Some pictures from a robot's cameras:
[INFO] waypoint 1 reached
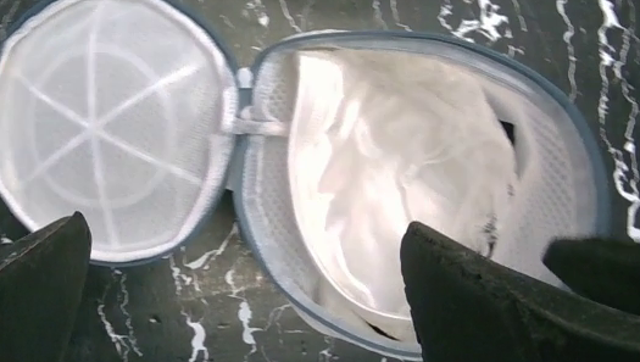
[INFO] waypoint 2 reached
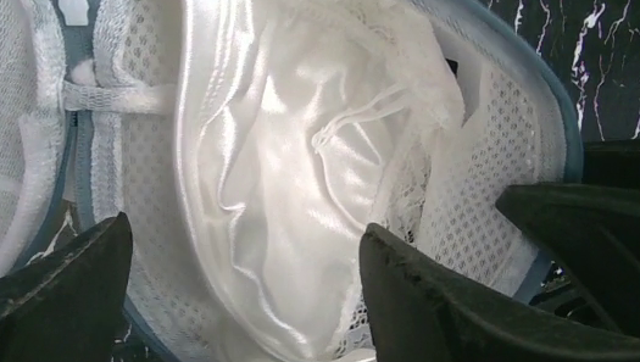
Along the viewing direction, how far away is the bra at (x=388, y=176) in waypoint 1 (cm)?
Roughly 28.4 cm from the viewpoint.
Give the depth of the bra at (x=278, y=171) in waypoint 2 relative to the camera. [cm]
19.2 cm.
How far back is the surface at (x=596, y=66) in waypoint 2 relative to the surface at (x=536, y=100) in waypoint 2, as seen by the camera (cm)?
About 20.0 cm.
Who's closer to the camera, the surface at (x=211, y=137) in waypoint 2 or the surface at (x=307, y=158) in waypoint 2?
It's the surface at (x=211, y=137) in waypoint 2.
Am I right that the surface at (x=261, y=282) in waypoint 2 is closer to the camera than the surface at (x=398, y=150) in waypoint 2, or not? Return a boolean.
True
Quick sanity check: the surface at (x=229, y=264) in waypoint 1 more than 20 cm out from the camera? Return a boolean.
True
